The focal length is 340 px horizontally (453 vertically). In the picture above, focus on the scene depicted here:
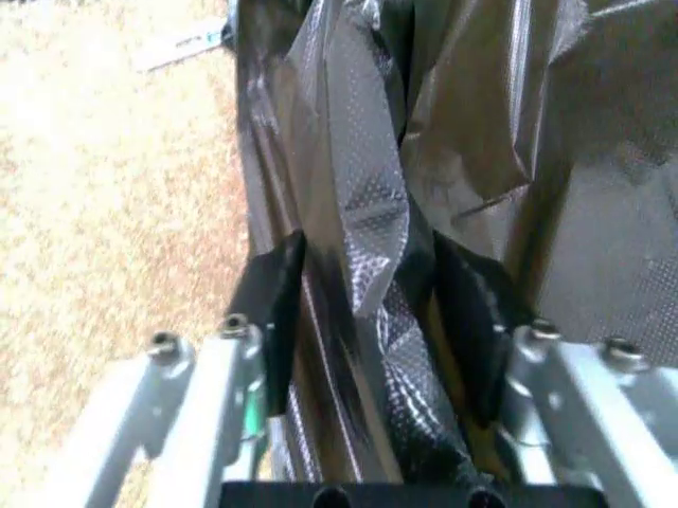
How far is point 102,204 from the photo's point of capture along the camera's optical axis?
0.28 metres

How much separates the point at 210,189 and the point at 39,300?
14.0cm

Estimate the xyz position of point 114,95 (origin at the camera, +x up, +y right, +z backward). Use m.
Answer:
(0.108, -0.201, -0.304)

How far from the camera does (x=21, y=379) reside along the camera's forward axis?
0.797 ft

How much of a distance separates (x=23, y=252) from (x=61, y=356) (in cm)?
6.8

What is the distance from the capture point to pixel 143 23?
324mm

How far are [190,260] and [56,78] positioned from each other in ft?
0.54

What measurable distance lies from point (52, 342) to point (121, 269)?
6.0 cm

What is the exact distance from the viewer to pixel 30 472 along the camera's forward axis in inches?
9.18

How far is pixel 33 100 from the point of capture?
282 mm

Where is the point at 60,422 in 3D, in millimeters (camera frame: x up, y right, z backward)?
(-90, -201, -244)

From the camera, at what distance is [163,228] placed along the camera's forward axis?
29.5cm

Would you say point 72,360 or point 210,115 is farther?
point 210,115

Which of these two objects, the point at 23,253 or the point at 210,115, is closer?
the point at 23,253

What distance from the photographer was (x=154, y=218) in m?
0.29

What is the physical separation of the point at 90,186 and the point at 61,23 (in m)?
0.12

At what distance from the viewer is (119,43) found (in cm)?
31.3

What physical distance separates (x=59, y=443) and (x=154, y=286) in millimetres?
102

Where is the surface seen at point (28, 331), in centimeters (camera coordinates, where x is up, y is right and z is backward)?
(-4.2, -23.0, -25.0)

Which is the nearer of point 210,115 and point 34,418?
point 34,418

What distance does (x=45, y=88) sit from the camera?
0.29 m
